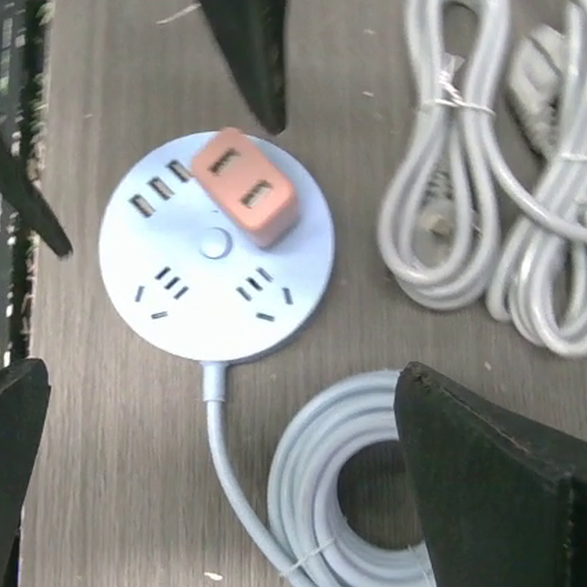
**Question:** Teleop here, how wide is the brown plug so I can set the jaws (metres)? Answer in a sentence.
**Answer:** The width of the brown plug is 0.026 meters.

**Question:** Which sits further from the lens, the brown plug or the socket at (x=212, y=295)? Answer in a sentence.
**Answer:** When the socket at (x=212, y=295) and the brown plug are compared by camera distance, the farther is the socket.

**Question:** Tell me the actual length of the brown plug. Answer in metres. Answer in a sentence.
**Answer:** The span of the brown plug along its longest direction is 0.049 meters.

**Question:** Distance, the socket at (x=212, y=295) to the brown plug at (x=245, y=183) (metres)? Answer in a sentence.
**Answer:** The segment joining the socket at (x=212, y=295) and the brown plug at (x=245, y=183) has a length of 0.060 meters.

